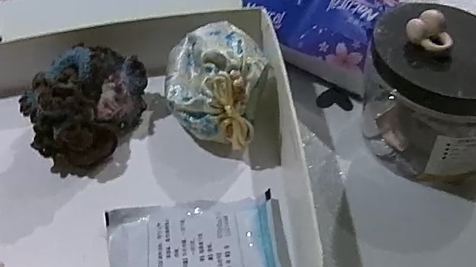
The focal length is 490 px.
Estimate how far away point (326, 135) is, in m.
0.327
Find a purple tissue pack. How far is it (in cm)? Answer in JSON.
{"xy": [324, 19], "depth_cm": 32.8}
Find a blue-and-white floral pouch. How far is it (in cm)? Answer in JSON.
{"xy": [220, 88], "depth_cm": 29.3}
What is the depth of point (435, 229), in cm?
26.7
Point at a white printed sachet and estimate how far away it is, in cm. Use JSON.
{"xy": [197, 254], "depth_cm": 26.6}
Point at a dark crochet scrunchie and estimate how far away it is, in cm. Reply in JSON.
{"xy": [85, 114], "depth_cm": 30.7}
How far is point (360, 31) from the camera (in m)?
0.309
